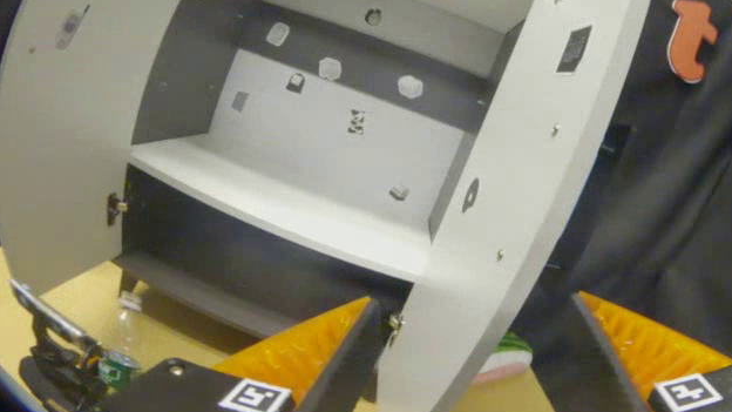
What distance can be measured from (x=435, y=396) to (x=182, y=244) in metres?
0.526

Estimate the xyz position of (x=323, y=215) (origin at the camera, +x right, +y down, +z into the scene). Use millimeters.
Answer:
(-66, 17, 574)

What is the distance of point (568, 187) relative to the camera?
16.6 centimetres

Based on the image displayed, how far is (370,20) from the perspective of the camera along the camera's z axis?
58.9 cm

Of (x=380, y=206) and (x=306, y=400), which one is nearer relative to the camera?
(x=306, y=400)

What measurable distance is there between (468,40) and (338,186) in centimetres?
37.9

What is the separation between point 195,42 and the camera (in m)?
0.508

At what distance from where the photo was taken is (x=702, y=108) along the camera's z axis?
24.27 inches

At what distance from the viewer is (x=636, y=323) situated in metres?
0.101

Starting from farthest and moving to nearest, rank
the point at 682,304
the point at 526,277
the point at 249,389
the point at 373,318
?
the point at 682,304, the point at 526,277, the point at 373,318, the point at 249,389

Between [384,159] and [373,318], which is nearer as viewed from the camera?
[373,318]

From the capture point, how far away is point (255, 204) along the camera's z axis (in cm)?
52.1

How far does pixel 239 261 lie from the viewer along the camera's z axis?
1.987 feet

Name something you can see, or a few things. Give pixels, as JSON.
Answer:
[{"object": "bottle", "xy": [122, 359]}]

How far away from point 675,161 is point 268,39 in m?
0.981

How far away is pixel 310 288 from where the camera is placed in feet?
1.975

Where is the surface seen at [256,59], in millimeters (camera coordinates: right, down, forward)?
(-222, -296, 640)

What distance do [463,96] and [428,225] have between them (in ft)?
0.882
